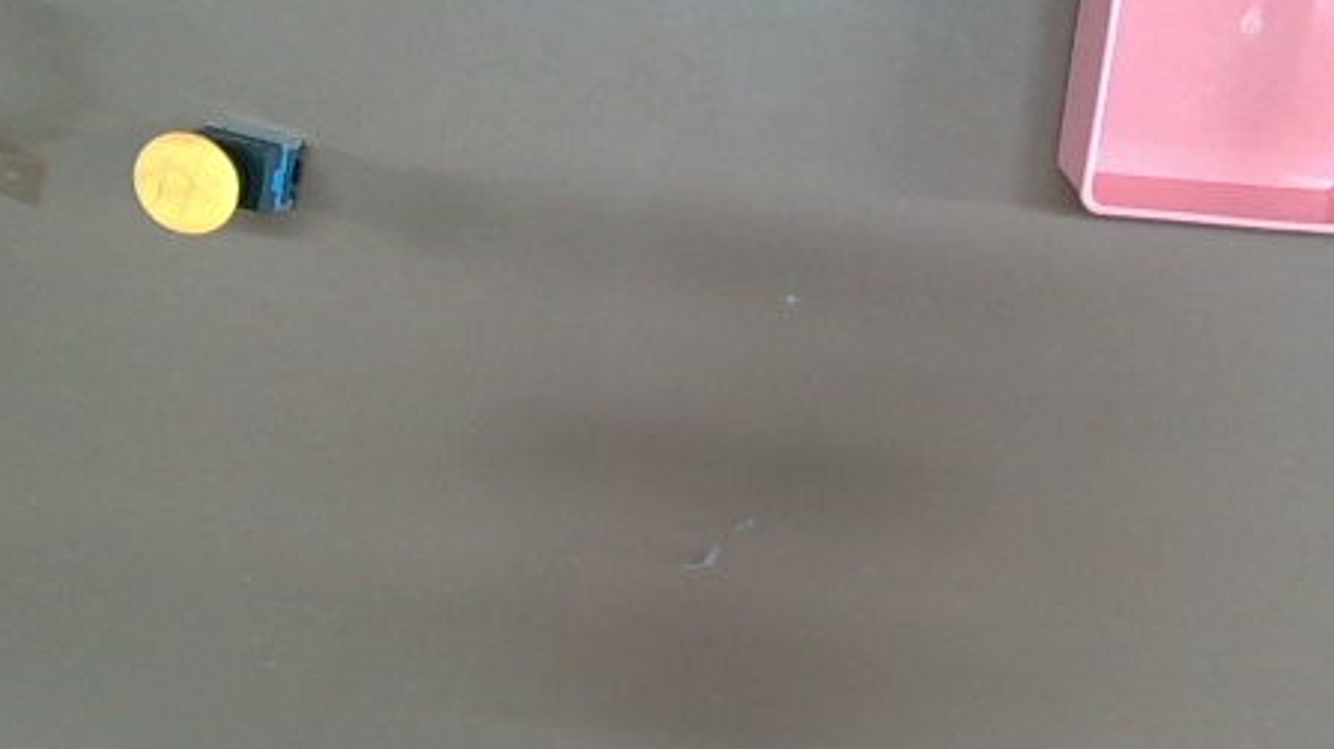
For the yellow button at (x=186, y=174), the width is 4.0 centimeters.
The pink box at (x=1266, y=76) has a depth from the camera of 50.7 centimeters.
